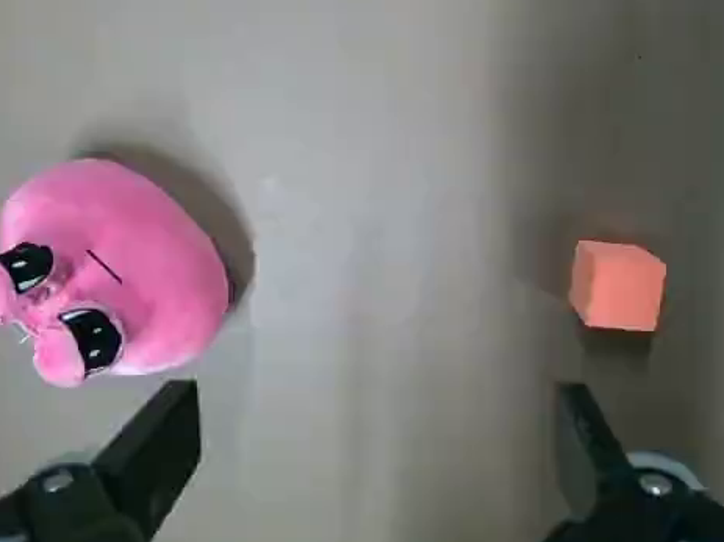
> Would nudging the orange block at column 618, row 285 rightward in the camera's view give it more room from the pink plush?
Yes
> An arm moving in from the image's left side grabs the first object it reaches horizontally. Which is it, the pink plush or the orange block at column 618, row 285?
The pink plush
